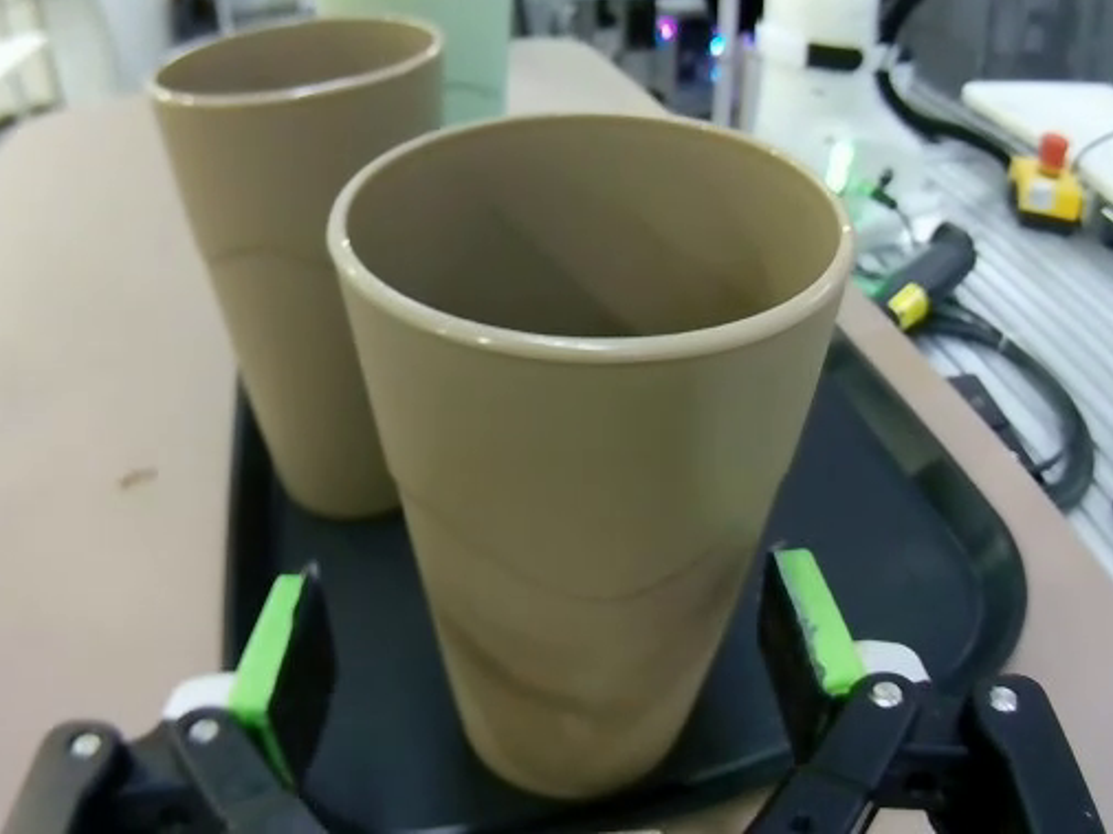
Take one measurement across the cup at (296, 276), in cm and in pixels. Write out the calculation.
Physical size ≈ 16.8 cm
Edge pixels: (296, 23), (296, 500)
Size in the image = 500 − 23 = 477 px
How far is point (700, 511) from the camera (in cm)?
11.5
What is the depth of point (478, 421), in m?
0.11
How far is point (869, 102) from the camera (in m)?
0.68
